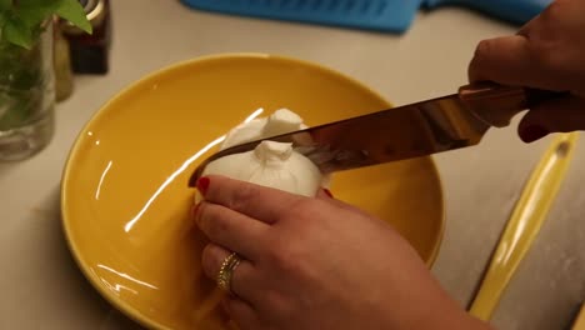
The true length of the gold ring @ (228, 271), not its pixel size, is 2.2 centimetres.
A gripper closing on the knife handle @ (503, 100) needs an opening of about 2.4 centimetres.
The real-world width of the yellow utensil handle @ (525, 223) is close to 2.0 centimetres.
